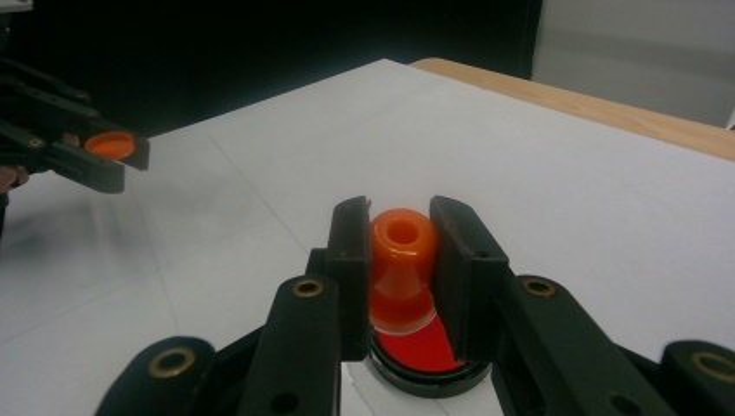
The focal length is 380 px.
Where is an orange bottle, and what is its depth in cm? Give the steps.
Position in the image: (404, 238)
Opposite edges: (402, 333), (405, 209)
Apparent size = sqrt((405 - 402)^2 + (333 - 209)^2) = 124 px
Actual size: about 3.2 cm
Depth = focal length * actual size / apparent size = 380 * 3.2 / 124 = 9.8 cm
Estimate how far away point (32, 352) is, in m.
0.224
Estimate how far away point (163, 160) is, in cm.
39.8
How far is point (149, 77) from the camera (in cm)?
54.3
